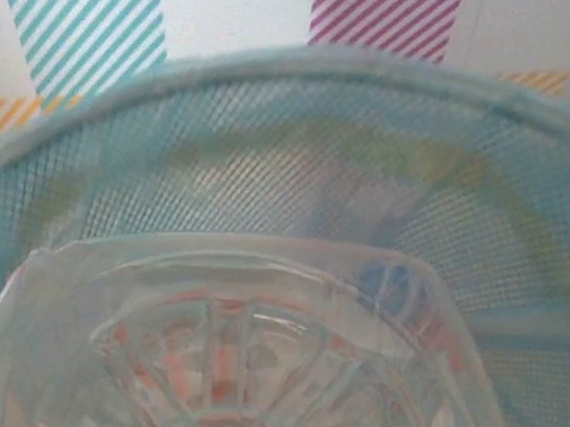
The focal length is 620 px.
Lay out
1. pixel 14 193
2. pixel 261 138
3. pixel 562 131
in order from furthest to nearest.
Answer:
pixel 261 138, pixel 562 131, pixel 14 193

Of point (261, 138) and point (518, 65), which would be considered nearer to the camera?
point (261, 138)

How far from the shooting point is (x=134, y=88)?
21.4cm

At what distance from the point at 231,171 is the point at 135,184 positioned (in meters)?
0.038

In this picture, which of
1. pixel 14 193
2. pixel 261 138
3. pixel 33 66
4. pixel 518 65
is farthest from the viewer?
pixel 518 65

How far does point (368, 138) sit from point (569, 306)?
9.5 cm

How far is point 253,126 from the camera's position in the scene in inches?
9.06

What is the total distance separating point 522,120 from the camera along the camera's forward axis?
8.55 inches

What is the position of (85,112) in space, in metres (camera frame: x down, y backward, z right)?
(-0.034, -0.205, -0.068)

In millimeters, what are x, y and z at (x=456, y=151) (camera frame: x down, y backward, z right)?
(-22, -232, 61)

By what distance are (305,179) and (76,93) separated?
215mm

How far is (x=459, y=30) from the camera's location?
0.399 metres

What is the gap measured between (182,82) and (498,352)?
0.167 m

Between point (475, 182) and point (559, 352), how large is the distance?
0.073 metres

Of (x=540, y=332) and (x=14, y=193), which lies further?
(x=540, y=332)

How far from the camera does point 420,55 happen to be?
40.9 cm

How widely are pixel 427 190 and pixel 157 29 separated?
207 millimetres

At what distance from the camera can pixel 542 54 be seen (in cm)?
42.2

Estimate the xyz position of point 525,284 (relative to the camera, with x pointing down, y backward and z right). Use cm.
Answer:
(2.8, -24.7, 9.1)

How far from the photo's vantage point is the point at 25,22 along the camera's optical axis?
1.157 feet

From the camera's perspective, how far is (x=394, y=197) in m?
0.250

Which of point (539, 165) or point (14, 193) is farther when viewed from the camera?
point (539, 165)

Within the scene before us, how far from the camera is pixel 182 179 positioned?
231 millimetres
